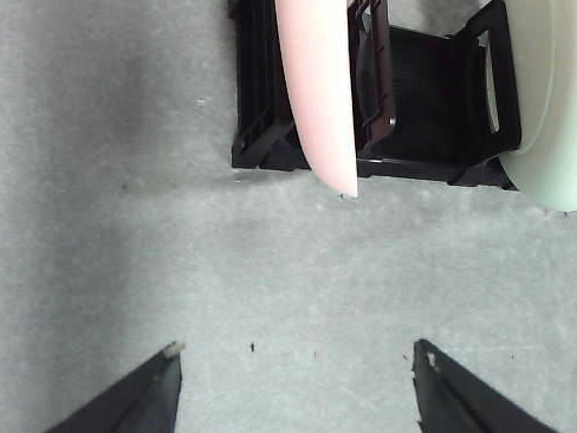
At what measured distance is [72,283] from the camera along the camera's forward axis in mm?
302

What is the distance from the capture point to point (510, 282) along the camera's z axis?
16.49 inches

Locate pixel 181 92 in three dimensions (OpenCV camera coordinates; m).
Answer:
(-0.069, -0.080, 0.350)

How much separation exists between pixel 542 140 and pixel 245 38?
0.637 feet

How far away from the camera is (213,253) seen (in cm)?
33.5

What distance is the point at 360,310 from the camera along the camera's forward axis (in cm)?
36.4

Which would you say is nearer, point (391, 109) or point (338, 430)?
point (391, 109)

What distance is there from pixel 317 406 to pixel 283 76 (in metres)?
0.204

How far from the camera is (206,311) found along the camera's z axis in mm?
326

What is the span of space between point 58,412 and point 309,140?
19.5cm

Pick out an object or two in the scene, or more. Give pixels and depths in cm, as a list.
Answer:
- pink plate [313, 52]: 21.9 cm
- rack [420, 101]: 41.1 cm

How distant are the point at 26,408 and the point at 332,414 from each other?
0.178 metres

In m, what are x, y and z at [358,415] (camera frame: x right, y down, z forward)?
(0.046, 0.131, 0.348)

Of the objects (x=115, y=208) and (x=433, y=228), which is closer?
(x=115, y=208)

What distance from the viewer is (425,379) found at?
108mm

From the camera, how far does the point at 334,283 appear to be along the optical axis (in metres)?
0.362

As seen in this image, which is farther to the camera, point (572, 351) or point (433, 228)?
point (572, 351)

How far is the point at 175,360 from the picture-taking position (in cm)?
11.7
